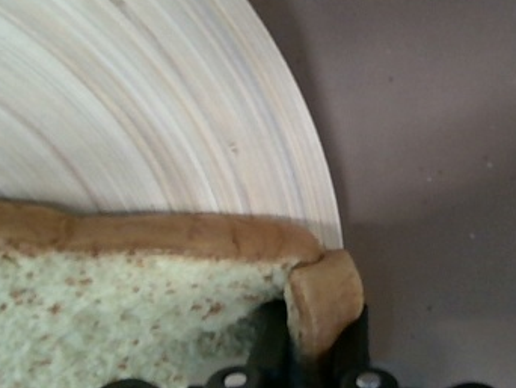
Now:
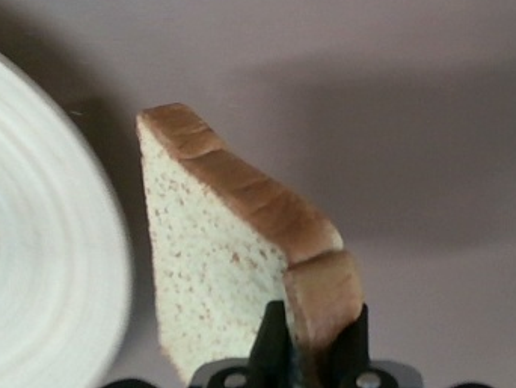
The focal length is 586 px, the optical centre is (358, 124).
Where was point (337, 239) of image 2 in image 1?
moved
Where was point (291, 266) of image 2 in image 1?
moved
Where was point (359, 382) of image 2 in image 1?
on the gripper
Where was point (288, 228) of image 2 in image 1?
moved
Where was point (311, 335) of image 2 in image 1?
moved
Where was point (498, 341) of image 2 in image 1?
out of view
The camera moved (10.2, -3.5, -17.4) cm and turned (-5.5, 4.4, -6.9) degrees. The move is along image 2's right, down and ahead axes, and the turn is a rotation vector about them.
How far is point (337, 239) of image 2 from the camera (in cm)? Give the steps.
Same point in image 1: it moved, so can't triangulate
Depth by eye ~ 14.8 cm
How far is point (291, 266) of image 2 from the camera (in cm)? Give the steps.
Same point in image 1: it moved, so can't triangulate
Depth by eye ~ 13.8 cm
